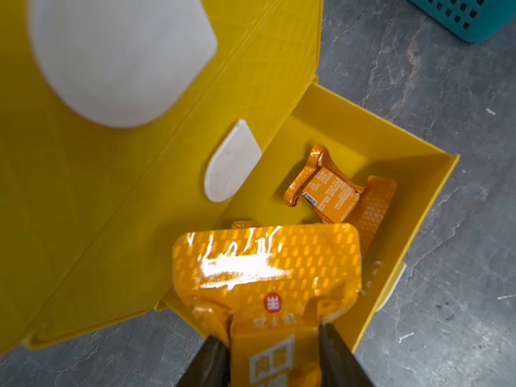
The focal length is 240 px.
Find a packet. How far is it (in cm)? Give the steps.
Location: (343, 202)
Edge pixels: (296, 177), (381, 220)
Size in the image = √((381 − 296)² + (220 − 177)²) = 95 px
Actual size ≈ 7.7 cm
Distance = focal length × actual size ÷ size in the image = 240 × 7.7 ÷ 95 = 19.5 cm
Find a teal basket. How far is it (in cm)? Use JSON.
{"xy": [473, 5], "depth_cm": 20.8}
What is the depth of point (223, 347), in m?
0.080
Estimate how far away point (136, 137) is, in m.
0.071
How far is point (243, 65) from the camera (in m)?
0.097
